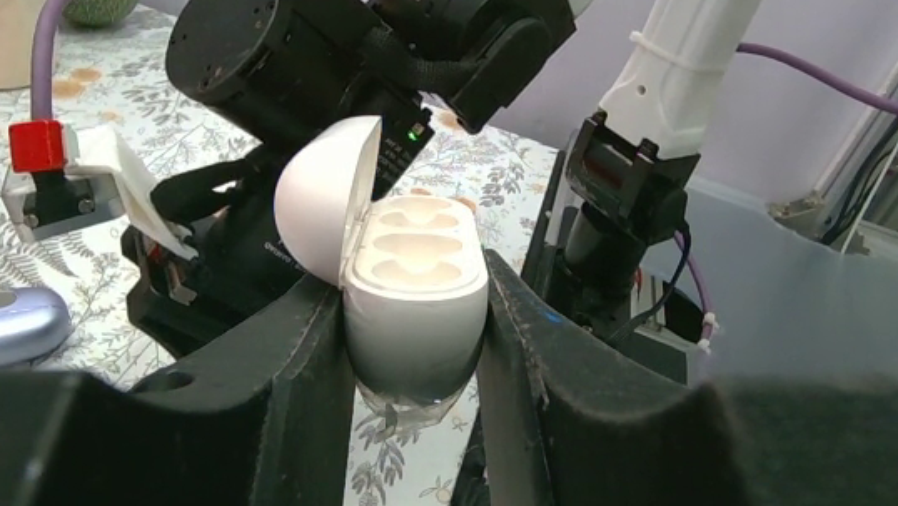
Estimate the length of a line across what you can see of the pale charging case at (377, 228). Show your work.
Real span: about 5.3 cm
Edge pixels: (327, 129), (461, 391)
Span in the image = sqrt((461 - 327)^2 + (391 - 129)^2) = 294 px
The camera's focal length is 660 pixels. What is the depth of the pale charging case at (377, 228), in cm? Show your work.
Depth = focal length * real span / span in the image = 660 * 5.3 / 294 = 11.9 cm
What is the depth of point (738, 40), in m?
0.424
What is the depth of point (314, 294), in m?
0.108
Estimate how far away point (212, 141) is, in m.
0.611
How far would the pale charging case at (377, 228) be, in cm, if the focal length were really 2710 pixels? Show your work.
Depth = focal length * real span / span in the image = 2710 * 5.3 / 294 = 48.9 cm
